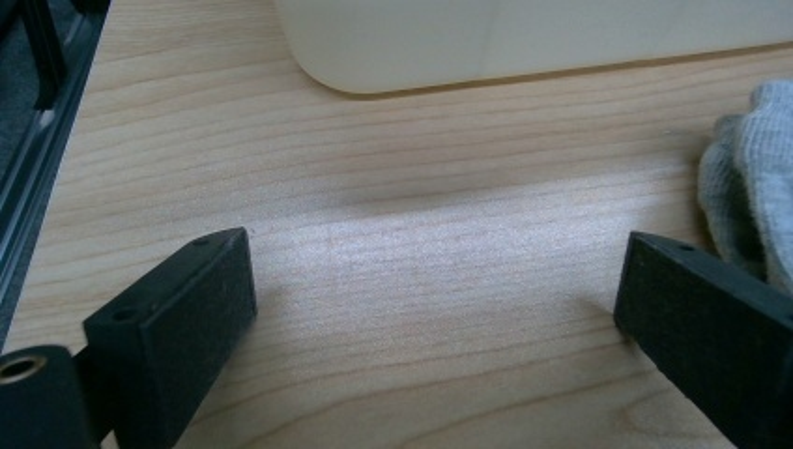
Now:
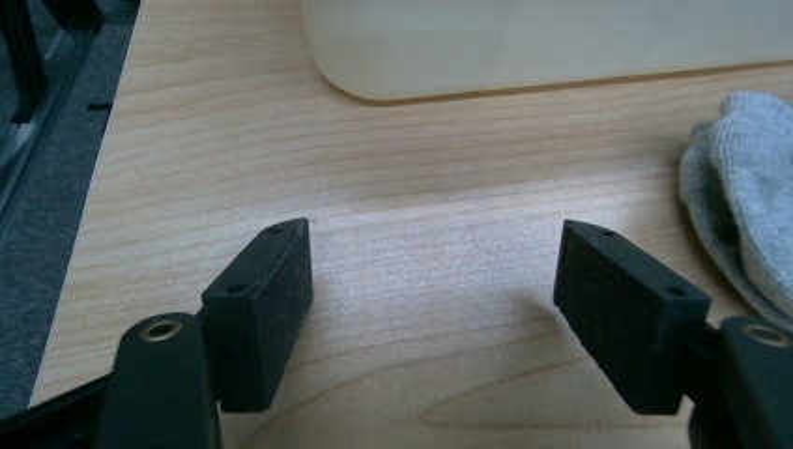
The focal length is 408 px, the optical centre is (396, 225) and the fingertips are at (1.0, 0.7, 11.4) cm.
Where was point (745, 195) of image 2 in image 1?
[774, 208]
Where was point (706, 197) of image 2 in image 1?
[727, 205]
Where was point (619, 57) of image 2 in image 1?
[634, 39]
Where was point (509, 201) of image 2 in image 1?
[501, 207]
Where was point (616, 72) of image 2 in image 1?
[630, 56]
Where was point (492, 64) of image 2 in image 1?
[486, 50]
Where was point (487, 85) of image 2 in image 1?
[481, 74]
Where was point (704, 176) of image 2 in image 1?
[726, 180]
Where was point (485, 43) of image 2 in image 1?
[476, 28]
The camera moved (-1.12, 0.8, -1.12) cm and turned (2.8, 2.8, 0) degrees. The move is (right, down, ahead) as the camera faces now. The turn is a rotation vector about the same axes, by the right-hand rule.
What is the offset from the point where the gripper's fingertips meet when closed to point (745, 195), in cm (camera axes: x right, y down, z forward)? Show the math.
Same point in image 1: (774, 208)
Lens distortion: small
Corrected for the turn = (774, 208) rotated by (-2.8, -2.8, 0) degrees = (738, 228)
Parallax in y = 228 − 195 = 33 px
Pixels from centre = 228 − 225 = 3 px
Depth = (focal length × move down − pixels from centre × move ahead) ÷ parallax = (408 × 0.8 − 3 × (-1.12)) ÷ 33 = (326.4 − (-3.36)) ÷ 33 = 329.76 ÷ 33 = 10.0 cm
Right of the camera = (x − centre x) × depth ÷ focal length = (745 − 396) × 10.0 ÷ 408 = 8.6 cm
Down from the camera = (y − centre y) × depth ÷ focal length = (195 − 225) × 10.0 ÷ 408 = -0.7 cm
Offset = (right, down, depth) − fingertips = (8.6, -0.7, 10.0) − (1.0, 0.7, 11.4) = (7.6, -1.4, -1.4) cm
If I closed now, would that point be between the fingertips? no
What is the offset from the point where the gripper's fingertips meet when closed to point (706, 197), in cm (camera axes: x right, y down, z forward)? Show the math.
Same point in image 1: (727, 205)
Lens distortion: small
Corrected for the turn = (727, 205) rotated by (-2.8, -2.8, 0) degrees = (695, 225)
Parallax in y = 225 − 197 = 28 px
Pixels from centre = 225 − 225 = 0 px
Depth = (focal length × move down − pixels from centre × move ahead) ÷ parallax = (408 × 0.8 − 0 × (-1.12)) ÷ 28 = (326.4 − 0) ÷ 28 = 326.4 ÷ 28 = 11.7 cm
Right of the camera = (x − centre x) × depth ÷ focal length = (706 − 396) × 11.7 ÷ 408 = 8.9 cm
Down from the camera = (y − centre y) × depth ÷ focal length = (197 − 225) × 11.7 ÷ 408 = -0.8 cm
Offset = (right, down, depth) − fingertips = (8.9, -0.8, 11.7) − (1.0, 0.7, 11.4) = (7.9, -1.5, 0.3) cm
If I closed now, would that point be between the fingertips? no
